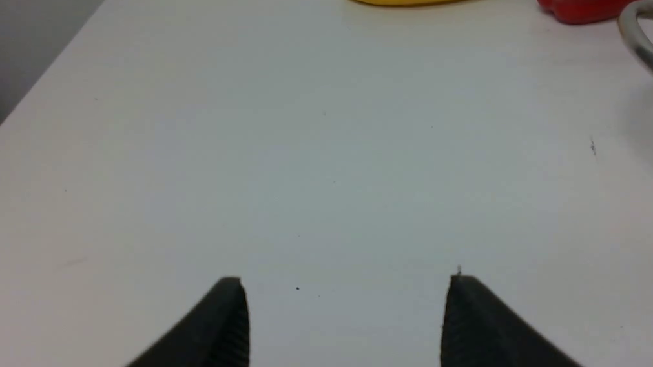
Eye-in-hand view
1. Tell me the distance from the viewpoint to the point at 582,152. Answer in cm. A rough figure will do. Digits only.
34
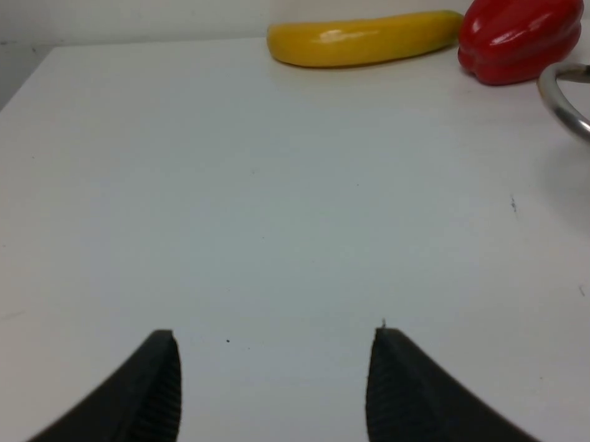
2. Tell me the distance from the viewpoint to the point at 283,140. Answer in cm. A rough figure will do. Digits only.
41
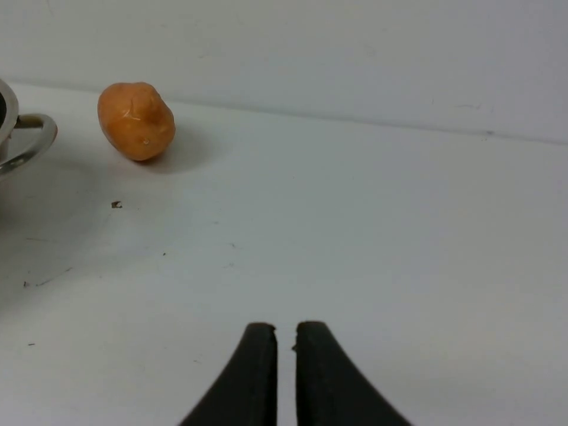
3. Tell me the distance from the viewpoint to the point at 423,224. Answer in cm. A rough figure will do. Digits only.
43
